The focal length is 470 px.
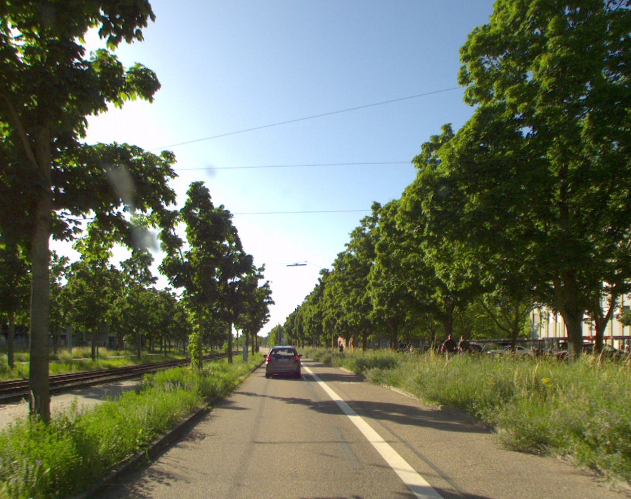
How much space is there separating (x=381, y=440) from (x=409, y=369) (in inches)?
350

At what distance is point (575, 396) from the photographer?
24.4ft

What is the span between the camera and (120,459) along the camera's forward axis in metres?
4.98

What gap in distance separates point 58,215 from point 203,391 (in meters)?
7.03

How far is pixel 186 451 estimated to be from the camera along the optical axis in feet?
21.0

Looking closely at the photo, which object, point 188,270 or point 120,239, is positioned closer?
point 120,239

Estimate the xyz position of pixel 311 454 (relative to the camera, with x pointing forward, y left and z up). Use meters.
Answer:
(6.30, 0.06, -2.85)

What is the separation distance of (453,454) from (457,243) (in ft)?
46.4

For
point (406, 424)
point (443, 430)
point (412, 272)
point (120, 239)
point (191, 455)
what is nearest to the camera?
point (191, 455)

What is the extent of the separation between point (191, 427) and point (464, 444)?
16.0ft

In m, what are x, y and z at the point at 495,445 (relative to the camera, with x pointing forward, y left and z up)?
(6.77, -2.66, -2.84)

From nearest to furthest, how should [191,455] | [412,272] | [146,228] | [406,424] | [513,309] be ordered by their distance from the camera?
[191,455] → [406,424] → [146,228] → [412,272] → [513,309]

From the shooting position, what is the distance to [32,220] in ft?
20.0

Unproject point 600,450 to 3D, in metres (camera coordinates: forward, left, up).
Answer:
(5.24, -3.20, -2.23)

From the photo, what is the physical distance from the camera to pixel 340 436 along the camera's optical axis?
7.51 meters

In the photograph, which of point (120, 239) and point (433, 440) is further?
point (120, 239)

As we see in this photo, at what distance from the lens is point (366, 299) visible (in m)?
39.1

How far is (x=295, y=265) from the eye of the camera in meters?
38.4

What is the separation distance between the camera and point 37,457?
13.8ft

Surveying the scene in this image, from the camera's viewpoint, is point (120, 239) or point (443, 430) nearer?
point (443, 430)

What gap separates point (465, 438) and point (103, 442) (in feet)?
17.8

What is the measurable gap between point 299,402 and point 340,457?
20.9ft

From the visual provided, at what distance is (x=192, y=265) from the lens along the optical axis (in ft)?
54.3
